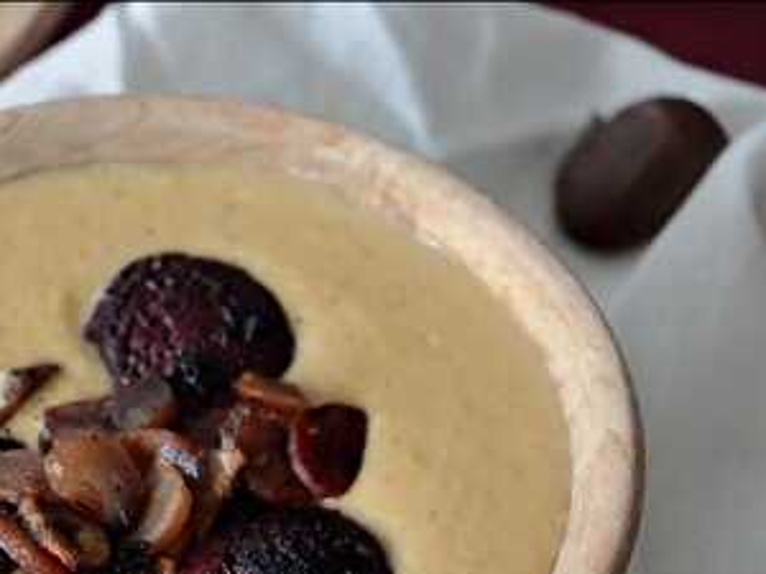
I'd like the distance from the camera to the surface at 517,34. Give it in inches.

The camera is 23.0in from the surface at 517,34.

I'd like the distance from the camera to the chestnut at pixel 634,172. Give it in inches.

The camera is 21.8in from the chestnut at pixel 634,172.

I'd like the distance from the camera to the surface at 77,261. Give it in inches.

The camera is 19.3in from the surface at 77,261.

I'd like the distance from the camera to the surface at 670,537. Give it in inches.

The camera is 20.6in from the surface at 670,537.

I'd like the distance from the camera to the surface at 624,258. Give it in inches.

The camera is 22.1in from the surface at 624,258.

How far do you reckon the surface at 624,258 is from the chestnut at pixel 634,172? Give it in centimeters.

I get 1.7cm.

